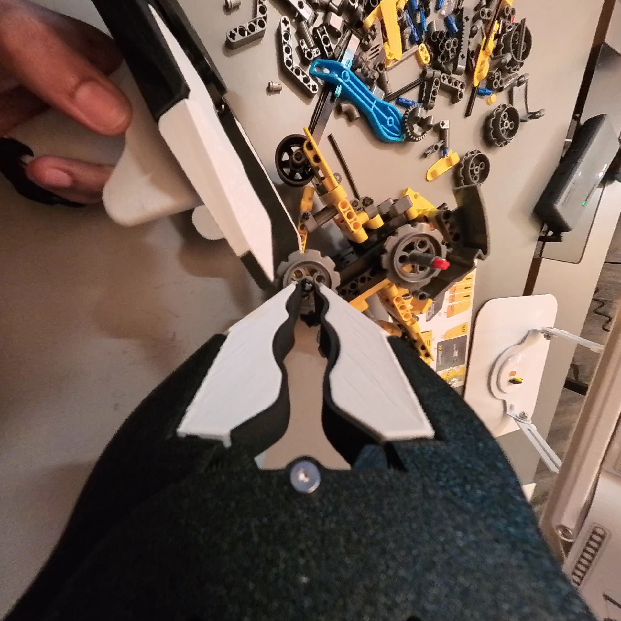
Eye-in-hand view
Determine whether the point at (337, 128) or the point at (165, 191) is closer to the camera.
the point at (165, 191)
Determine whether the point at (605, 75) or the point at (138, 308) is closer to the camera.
the point at (138, 308)
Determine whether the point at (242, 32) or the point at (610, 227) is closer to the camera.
the point at (242, 32)
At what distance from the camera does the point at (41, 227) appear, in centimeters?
Roughly 17 centimeters.
